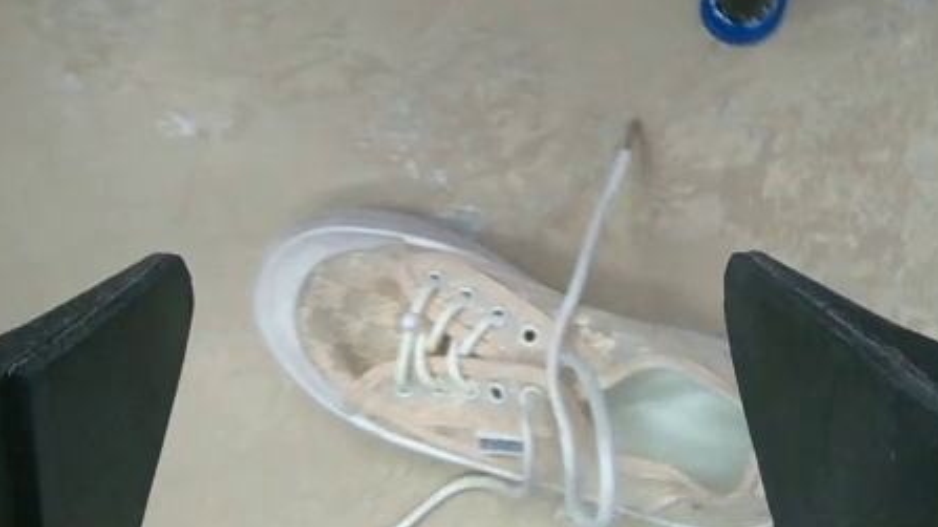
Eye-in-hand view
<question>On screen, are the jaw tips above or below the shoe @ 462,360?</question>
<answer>In the photo, the jaw tips are above the shoe @ 462,360.</answer>
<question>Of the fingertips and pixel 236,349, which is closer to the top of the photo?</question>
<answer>The fingertips are nearer the top of the photo than pixel 236,349.</answer>
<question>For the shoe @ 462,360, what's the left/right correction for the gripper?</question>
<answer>Right: 1 millimeter.</answer>
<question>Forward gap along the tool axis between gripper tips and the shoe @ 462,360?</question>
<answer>90 millimeters.</answer>
